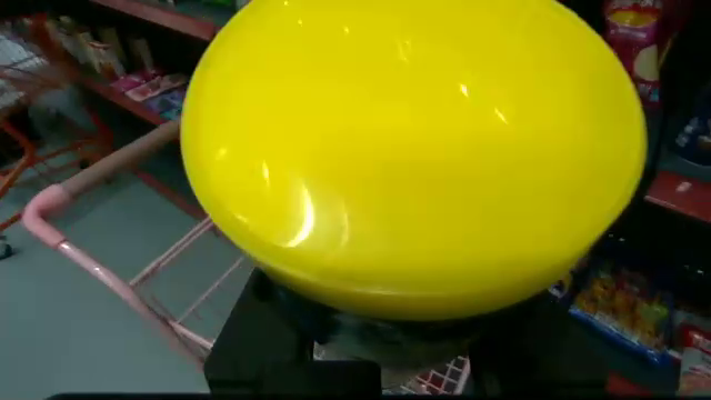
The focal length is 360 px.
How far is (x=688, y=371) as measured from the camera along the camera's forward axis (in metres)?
0.646

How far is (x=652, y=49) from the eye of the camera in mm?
529

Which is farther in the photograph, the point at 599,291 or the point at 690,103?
the point at 599,291

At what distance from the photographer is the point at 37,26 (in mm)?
1509

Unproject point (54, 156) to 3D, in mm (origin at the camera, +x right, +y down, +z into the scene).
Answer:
(-1456, -246, 1728)

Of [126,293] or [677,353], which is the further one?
[677,353]

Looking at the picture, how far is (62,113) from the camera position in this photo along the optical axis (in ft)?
6.400

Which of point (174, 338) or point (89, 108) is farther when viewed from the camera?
point (89, 108)

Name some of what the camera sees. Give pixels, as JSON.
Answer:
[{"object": "yellow-lidded chip can", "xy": [411, 145]}]

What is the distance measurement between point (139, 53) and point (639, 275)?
1785 millimetres

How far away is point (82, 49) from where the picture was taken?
1.454m

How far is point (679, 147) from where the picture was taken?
1.493 feet

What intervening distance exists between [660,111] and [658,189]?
0.147 meters

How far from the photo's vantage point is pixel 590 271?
29.67 inches

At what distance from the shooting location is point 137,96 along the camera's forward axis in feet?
4.236

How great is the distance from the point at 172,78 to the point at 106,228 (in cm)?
70.7

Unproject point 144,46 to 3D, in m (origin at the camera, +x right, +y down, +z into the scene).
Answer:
(-0.852, -0.649, 1.442)

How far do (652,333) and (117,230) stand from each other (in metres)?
1.786
